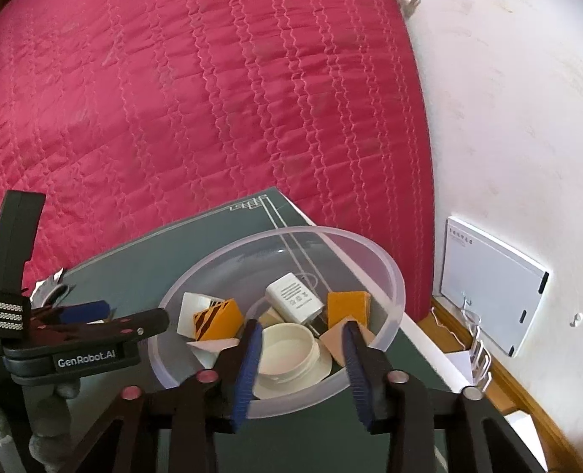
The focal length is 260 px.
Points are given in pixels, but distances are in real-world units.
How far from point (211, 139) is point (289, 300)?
0.488 meters

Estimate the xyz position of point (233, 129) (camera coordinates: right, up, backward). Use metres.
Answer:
(-0.136, 0.252, -0.561)

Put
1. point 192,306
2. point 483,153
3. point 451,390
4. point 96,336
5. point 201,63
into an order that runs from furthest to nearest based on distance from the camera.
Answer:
point 483,153, point 201,63, point 192,306, point 451,390, point 96,336

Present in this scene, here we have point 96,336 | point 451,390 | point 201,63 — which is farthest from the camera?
point 201,63

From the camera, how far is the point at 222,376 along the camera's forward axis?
0.076 metres

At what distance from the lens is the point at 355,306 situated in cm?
18.8

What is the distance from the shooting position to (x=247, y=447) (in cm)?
12.5

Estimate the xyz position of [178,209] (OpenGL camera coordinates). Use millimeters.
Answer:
(-275, 70, -592)

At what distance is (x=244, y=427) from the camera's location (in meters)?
0.139

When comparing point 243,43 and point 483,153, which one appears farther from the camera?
point 483,153

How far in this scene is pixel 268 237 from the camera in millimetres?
314

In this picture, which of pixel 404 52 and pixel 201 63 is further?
pixel 404 52

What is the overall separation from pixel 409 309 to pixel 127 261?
964 millimetres

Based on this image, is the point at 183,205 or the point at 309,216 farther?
the point at 309,216

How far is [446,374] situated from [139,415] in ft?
0.596

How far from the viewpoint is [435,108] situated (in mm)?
630

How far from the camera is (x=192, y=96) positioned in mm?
507

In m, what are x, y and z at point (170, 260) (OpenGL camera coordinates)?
(-0.205, -0.037, -0.404)

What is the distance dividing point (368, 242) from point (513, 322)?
672 mm

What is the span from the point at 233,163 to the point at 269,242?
0.352 metres

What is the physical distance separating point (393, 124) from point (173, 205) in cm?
62.1

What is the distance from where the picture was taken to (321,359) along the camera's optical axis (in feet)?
0.531

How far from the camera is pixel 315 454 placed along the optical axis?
114mm
